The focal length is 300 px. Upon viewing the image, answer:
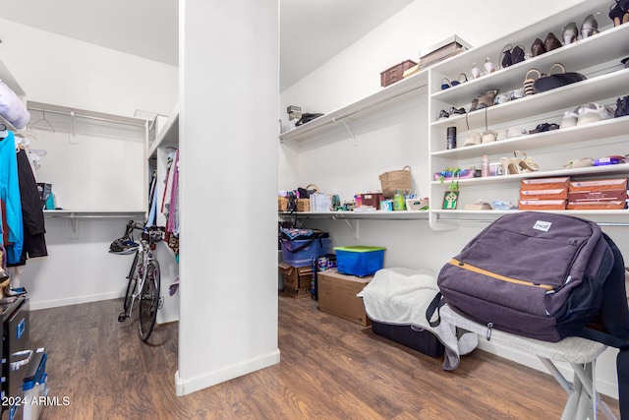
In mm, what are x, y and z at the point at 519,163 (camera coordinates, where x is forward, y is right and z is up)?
(1867, 1290, 291)

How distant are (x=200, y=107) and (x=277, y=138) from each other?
52 centimetres

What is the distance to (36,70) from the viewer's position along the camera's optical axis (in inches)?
124

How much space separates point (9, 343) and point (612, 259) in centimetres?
210

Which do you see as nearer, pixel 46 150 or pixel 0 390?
pixel 0 390

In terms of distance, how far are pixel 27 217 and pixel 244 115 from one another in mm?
1532

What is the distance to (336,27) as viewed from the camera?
10.3ft

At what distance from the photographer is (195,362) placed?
169cm

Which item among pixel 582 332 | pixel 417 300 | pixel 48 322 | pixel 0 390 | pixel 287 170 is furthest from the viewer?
pixel 287 170

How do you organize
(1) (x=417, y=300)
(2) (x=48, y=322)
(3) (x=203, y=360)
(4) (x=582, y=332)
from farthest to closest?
(2) (x=48, y=322), (1) (x=417, y=300), (3) (x=203, y=360), (4) (x=582, y=332)

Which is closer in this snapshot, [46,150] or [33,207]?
[33,207]

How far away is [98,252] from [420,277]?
11.5 ft

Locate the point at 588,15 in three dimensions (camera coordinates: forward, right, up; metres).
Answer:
(1.61, 1.49, 1.06)

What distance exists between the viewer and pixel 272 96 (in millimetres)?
2025

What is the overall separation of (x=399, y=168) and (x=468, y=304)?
213cm

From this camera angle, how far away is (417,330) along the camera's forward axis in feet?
6.96

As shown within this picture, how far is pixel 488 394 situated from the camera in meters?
1.65

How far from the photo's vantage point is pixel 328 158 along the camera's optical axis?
12.7 ft

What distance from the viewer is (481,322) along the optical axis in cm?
97

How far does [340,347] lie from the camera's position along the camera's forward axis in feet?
7.29

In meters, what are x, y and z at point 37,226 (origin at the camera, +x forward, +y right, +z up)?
(1.93, -1.80, -0.11)

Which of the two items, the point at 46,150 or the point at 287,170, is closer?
the point at 46,150

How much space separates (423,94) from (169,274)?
2.86m
